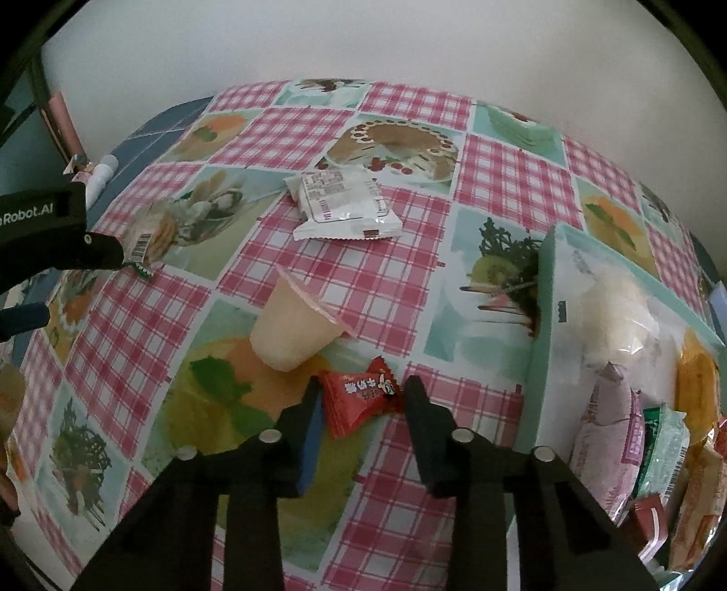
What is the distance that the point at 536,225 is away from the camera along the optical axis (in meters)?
0.180

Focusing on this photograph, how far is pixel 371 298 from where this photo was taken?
0.153 meters

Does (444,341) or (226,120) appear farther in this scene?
(226,120)

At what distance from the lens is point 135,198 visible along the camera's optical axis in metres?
0.220

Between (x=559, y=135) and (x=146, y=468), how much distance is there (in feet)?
1.634

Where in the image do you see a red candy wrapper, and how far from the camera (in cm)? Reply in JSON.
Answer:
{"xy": [361, 399], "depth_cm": 11.3}

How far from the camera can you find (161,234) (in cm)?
16.7

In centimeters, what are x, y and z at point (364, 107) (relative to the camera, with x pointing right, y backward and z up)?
(0.2, -25.7, 23.3)

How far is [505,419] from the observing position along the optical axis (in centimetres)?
12.0

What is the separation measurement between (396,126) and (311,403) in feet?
0.893

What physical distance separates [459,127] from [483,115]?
0.146ft

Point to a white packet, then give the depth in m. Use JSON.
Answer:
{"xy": [345, 206], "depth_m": 0.159}

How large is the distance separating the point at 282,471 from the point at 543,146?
362 millimetres

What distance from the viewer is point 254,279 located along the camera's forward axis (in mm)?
161

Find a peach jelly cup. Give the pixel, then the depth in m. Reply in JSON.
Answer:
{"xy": [293, 327], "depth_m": 0.114}

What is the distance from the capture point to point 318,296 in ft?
0.507

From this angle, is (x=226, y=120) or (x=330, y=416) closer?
(x=330, y=416)

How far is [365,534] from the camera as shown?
0.318 feet

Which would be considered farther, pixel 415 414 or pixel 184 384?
pixel 184 384

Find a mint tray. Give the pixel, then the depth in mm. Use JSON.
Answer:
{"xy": [543, 318], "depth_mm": 127}

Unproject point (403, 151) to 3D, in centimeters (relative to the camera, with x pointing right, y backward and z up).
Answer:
(3.7, -22.1, 14.5)
